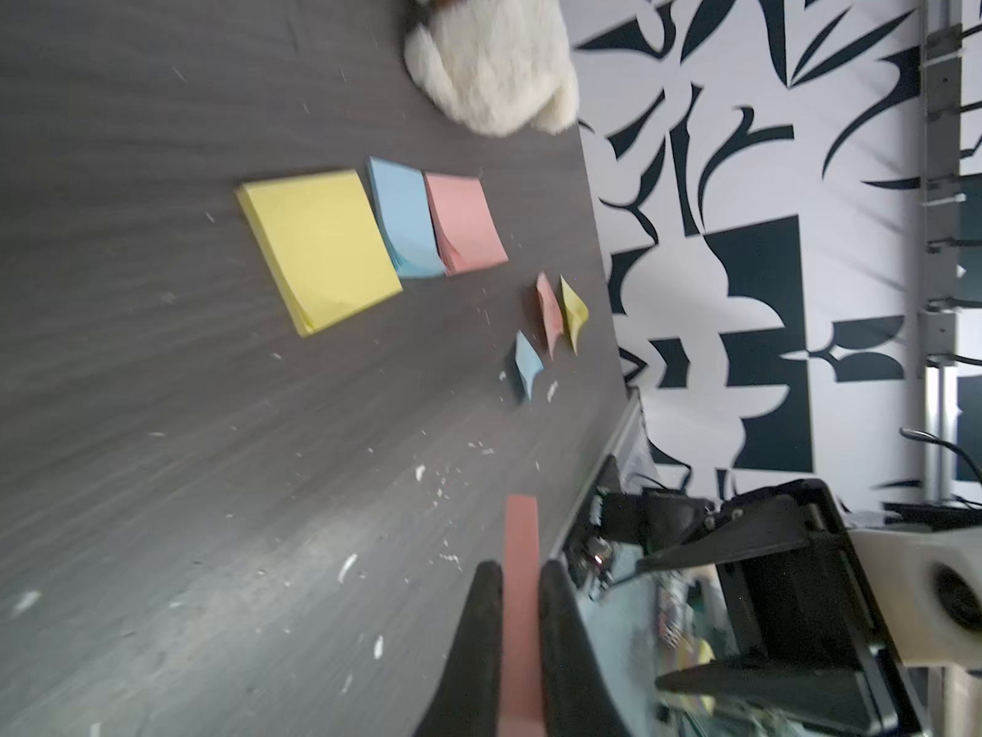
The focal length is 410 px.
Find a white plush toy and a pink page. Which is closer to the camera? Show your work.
White plush toy: at (487, 57), depth ~ 30.8 cm
Pink page: at (471, 249), depth ~ 35.8 cm
Compare the depths: 30.8 < 35.8
Closer to the camera: white plush toy
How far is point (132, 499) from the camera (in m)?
0.168
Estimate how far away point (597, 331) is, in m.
0.671
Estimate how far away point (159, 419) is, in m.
0.177
